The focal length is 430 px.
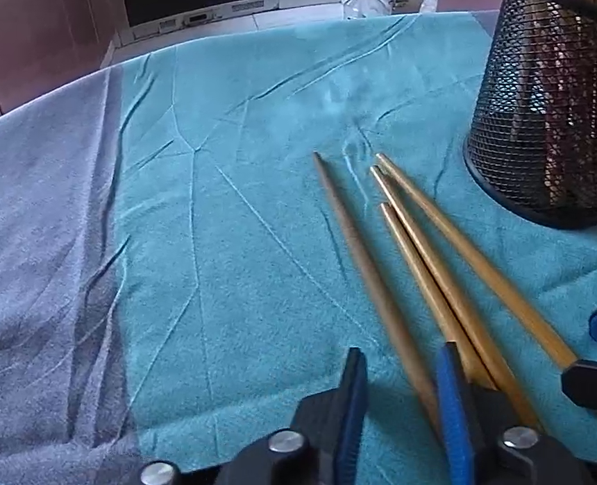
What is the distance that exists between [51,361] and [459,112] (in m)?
0.23

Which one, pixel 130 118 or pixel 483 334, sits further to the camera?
pixel 130 118

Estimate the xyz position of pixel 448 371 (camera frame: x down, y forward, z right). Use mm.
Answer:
(34, 104, 39)

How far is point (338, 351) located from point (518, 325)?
0.06 meters

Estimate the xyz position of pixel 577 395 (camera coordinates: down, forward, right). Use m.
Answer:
(0.048, 0.104, 0.083)

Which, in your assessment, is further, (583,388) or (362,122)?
(362,122)

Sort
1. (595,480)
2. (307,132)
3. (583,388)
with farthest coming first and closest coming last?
(307,132) → (583,388) → (595,480)

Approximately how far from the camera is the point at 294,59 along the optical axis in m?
0.25

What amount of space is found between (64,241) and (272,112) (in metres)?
0.12

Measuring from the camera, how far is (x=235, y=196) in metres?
0.18

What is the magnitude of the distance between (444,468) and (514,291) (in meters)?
0.07

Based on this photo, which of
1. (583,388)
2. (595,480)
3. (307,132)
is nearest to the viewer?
(595,480)

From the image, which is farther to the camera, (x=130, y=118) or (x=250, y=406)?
(x=130, y=118)

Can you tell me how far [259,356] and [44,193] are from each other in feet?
0.49

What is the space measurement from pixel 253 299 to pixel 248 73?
153 mm

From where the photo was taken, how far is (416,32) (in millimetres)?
266

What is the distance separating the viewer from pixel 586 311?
13.2 centimetres

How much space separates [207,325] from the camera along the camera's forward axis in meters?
0.14

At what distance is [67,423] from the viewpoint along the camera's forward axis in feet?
0.41

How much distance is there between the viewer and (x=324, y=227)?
16.8cm

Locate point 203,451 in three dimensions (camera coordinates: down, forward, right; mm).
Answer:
(62, 117, -32)

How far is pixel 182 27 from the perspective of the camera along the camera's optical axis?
2084mm

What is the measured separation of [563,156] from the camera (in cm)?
13.8
